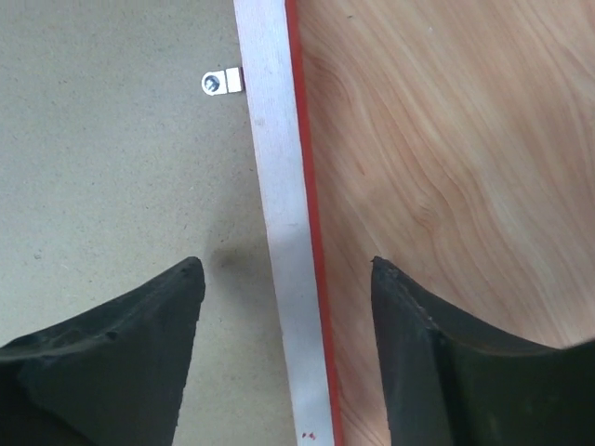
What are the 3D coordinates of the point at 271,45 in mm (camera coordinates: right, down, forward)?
(-8, -54, 121)

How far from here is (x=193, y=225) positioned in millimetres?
156

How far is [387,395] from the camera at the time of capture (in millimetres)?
116

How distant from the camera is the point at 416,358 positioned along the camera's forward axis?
3.36 inches

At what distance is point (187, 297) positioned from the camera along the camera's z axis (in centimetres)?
12.8

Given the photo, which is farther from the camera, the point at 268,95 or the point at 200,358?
the point at 200,358

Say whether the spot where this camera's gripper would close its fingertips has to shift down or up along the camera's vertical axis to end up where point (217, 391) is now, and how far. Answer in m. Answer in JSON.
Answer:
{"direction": "down", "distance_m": 0.059}

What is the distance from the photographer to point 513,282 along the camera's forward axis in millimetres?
145

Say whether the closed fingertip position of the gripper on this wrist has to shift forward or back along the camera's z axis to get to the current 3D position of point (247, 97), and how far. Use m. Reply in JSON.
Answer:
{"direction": "back", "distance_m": 0.023}

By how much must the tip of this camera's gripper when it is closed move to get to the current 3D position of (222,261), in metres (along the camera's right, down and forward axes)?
(-0.024, -0.002, 0.010)

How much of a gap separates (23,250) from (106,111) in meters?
0.08

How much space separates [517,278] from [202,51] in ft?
0.45

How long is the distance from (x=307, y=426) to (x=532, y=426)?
5.07 inches

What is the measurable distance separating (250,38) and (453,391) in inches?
4.30

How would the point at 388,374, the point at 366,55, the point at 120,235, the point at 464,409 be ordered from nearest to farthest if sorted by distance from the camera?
1. the point at 464,409
2. the point at 388,374
3. the point at 366,55
4. the point at 120,235

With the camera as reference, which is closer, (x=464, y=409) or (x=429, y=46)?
(x=464, y=409)

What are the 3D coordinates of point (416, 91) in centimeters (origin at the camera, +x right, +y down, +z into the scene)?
(4.0, -4.4, 13.3)

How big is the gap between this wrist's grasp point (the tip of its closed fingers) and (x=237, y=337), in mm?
42

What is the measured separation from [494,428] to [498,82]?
11.0 cm

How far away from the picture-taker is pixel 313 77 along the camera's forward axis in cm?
13.9

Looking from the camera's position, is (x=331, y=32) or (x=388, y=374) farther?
(x=331, y=32)

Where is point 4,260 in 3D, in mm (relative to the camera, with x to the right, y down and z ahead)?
(-132, 17, 178)

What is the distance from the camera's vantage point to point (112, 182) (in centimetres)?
15.7

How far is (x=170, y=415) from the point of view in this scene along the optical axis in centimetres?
11.3

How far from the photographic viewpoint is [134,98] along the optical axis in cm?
14.6

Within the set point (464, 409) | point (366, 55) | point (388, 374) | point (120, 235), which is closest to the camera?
point (464, 409)

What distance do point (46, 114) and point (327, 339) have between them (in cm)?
14.0
